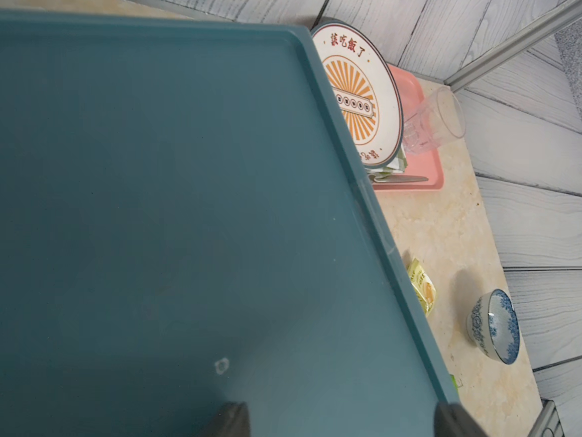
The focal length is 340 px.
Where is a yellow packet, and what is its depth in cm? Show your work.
Position in the image: (428, 290)
Edges: (412, 260), (432, 307)
Size in pixels = √((432 - 412)² + (307 - 260)²) = 51 px
Real size ≈ 7.5 cm
Depth = focal length · real size / size in pixels = 340 · 7.5 / 51 = 50.0 cm
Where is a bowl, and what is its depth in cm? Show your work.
Position in the image: (492, 328)
Edges: (481, 296), (505, 363)
Size in pixels = √((505 - 481)² + (363 - 296)²) = 71 px
Real size ≈ 11.6 cm
Depth = focal length · real size / size in pixels = 340 · 11.6 / 71 = 55.5 cm
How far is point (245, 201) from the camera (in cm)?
13.1
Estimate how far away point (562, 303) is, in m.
0.720
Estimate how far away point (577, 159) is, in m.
0.674
